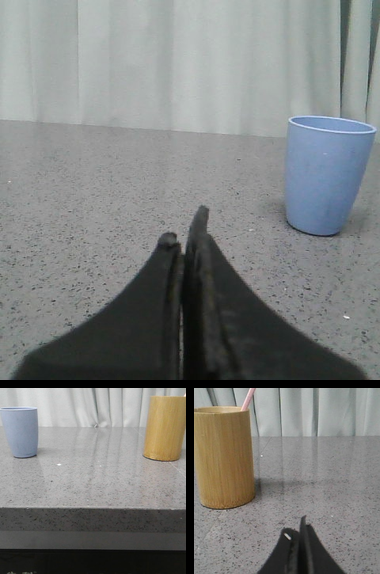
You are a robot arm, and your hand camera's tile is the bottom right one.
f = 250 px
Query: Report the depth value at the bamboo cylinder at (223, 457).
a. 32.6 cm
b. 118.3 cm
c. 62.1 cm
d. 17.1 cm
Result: a
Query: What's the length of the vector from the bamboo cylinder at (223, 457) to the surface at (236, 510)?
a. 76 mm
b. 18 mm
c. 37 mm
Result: a
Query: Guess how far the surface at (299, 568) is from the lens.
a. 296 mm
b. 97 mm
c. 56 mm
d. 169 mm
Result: b
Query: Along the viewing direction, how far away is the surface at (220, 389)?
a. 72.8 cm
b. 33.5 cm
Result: a
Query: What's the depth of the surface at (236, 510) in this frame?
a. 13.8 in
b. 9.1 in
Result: a
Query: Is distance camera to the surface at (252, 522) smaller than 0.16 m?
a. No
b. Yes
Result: a
